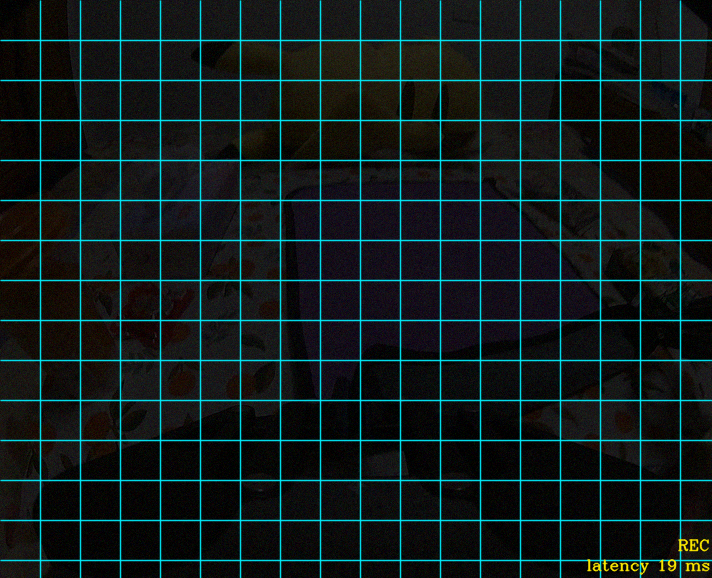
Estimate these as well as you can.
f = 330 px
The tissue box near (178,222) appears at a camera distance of 23 cm.
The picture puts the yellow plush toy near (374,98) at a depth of 38 cm.
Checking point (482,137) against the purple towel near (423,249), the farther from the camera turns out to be point (482,137).
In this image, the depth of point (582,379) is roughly 19 cm.
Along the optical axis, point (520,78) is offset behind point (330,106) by 86 cm.
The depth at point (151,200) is 22 cm.
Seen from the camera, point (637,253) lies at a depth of 27 cm.
